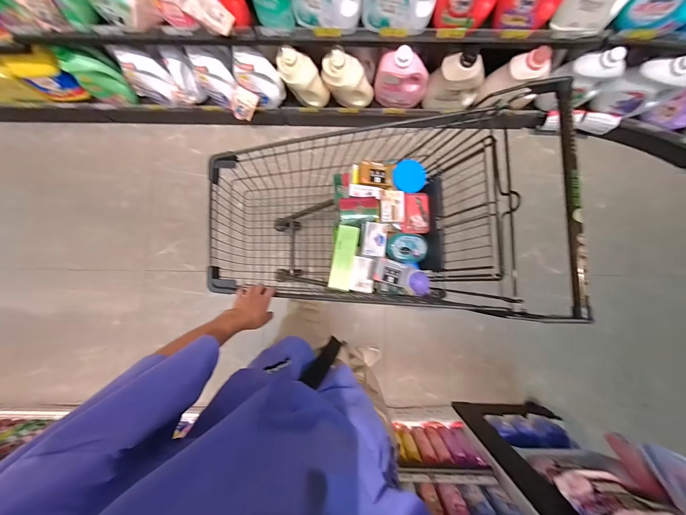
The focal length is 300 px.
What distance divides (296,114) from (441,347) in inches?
53.11

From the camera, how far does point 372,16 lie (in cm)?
99.1

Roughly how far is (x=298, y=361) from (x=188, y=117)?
1452 millimetres

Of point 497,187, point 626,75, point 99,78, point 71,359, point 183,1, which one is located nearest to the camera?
point 497,187

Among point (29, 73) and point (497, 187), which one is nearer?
point (497, 187)

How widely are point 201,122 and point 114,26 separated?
463 millimetres

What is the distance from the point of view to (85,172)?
1567 mm

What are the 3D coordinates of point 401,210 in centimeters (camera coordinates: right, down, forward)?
(16.7, -13.4, 87.2)

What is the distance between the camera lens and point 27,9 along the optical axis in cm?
99.5

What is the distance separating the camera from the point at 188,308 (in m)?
1.494

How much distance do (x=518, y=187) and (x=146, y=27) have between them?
67.68 inches

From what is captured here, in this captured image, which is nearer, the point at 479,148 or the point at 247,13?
the point at 479,148

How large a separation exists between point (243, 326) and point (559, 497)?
90.8cm

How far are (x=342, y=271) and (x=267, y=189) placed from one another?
40.8cm

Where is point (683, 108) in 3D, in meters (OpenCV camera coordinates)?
(1.403, -0.613, 1.248)

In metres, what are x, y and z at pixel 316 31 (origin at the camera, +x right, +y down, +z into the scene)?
(-0.093, -0.785, 1.052)

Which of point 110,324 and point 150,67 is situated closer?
point 150,67

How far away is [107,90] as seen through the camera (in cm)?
138.1

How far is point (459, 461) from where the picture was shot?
1.048 m

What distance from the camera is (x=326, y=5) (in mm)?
948

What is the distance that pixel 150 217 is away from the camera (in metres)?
1.556

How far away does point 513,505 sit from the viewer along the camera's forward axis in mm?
827

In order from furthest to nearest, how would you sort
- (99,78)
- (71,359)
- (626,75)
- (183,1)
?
(71,359) > (99,78) > (626,75) > (183,1)
